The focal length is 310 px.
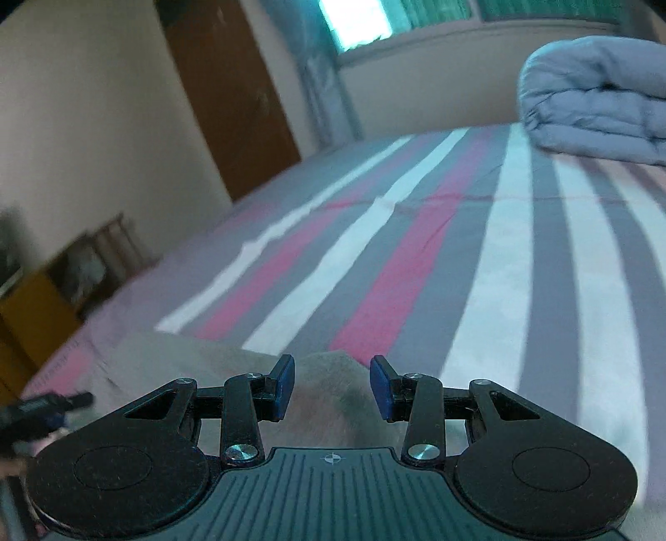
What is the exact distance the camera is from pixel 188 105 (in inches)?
74.13

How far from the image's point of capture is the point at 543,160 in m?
0.409

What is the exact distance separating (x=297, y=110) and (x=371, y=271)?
1.632 meters

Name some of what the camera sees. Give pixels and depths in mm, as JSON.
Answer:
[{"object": "wide bed", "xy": [520, 266], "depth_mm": 236}, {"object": "striped bed", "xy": [520, 291], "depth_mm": 214}]

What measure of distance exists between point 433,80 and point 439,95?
0.075m

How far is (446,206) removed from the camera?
1.218 ft

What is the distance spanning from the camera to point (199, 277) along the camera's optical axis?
45.3 centimetres

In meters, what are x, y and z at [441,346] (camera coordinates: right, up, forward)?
(0.072, -0.040, 0.201)

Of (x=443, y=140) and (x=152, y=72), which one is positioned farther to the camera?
(x=152, y=72)

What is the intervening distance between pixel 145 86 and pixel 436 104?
196.7 centimetres

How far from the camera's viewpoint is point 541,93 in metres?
0.400

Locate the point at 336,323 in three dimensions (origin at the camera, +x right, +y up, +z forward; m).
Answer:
(0.000, -0.030, 0.261)

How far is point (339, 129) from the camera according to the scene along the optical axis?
1.420 metres

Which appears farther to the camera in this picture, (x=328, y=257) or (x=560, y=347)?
(x=328, y=257)

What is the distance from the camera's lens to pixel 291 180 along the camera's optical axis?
78.5cm

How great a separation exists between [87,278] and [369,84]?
6.149 feet

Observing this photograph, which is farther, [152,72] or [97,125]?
[152,72]

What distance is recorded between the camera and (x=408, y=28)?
1.054m
